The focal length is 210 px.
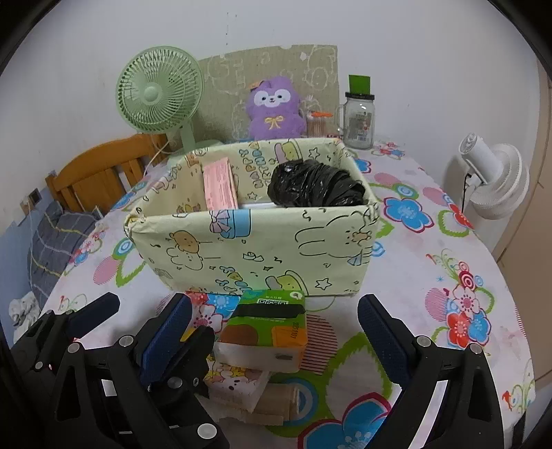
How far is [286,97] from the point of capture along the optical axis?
0.45 metres

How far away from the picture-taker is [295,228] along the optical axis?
0.13 metres

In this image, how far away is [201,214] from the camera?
13.2 centimetres

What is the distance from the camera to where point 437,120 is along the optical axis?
469 millimetres

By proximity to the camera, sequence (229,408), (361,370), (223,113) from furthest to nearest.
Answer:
1. (223,113)
2. (361,370)
3. (229,408)

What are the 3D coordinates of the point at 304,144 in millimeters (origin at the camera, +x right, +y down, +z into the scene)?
(36, -111, 236)

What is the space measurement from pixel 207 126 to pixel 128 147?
1.048 ft

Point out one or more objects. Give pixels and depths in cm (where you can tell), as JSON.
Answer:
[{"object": "pink packet", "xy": [220, 188], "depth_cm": 24.7}, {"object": "white fan", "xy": [493, 176]}, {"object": "green desk fan", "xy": [159, 90], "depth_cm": 31.5}, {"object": "purple plush toy", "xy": [274, 107], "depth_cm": 44.3}, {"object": "pale green cartoon-print box", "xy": [255, 252], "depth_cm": 15.0}, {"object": "green-orange tissue pack", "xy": [273, 328], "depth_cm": 12.4}]

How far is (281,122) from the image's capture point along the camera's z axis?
45.0cm

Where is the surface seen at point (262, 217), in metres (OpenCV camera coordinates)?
(-0.008, -0.011, 0.129)

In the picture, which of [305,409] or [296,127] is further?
[296,127]

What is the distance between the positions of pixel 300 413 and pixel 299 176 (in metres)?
0.20

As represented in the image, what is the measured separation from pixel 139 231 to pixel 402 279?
0.25 metres

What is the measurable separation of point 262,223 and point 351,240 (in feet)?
0.20

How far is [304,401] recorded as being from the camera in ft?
0.40

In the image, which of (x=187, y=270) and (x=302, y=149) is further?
(x=302, y=149)

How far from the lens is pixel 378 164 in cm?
39.3

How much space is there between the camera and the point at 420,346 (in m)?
0.06
